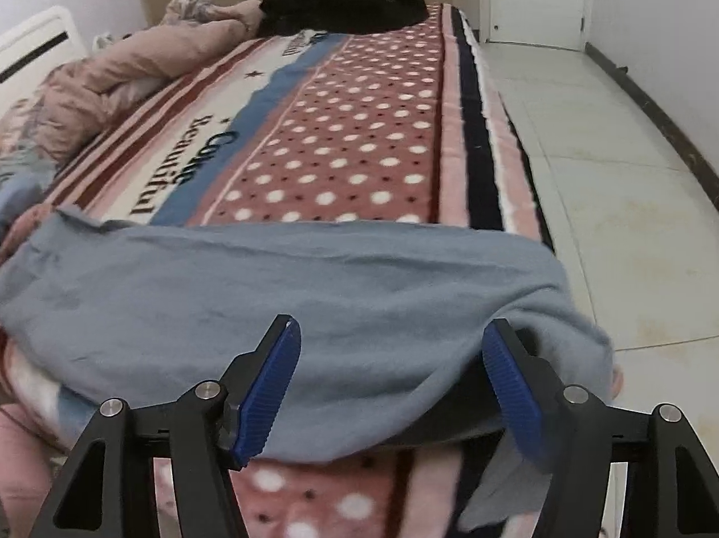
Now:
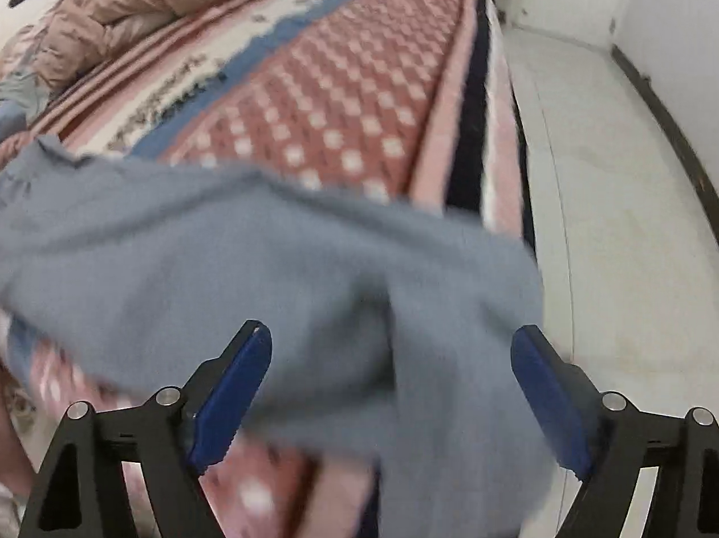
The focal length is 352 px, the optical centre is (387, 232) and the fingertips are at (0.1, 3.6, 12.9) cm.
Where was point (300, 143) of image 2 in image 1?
[327, 186]
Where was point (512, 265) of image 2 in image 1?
[539, 262]
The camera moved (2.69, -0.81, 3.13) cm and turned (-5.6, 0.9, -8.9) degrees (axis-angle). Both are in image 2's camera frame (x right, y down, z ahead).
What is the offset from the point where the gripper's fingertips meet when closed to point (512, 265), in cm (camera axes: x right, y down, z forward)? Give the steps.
Match in image 1: (539, 262)
Lens distortion: too large to triangulate
Estimated depth ≈ 24.7 cm
Right of the camera ≈ 9.2 cm
Down from the camera ≈ 2.4 cm
Offset = (right, down, depth) − fingertips = (9.2, 2.4, 24.7) − (0.1, 3.6, 12.9) = (9.1, -1.2, 11.8) cm
Would closing now pinch that exact spot? no
